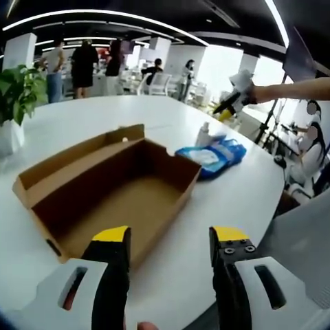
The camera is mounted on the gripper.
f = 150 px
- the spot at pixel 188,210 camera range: 31 centimetres
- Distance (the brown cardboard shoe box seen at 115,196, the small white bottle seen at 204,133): 36 centimetres
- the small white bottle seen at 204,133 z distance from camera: 49 centimetres
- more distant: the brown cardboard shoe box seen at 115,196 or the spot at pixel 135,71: The spot at pixel 135,71
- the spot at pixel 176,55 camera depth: 502 centimetres
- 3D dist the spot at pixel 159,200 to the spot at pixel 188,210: 7 centimetres
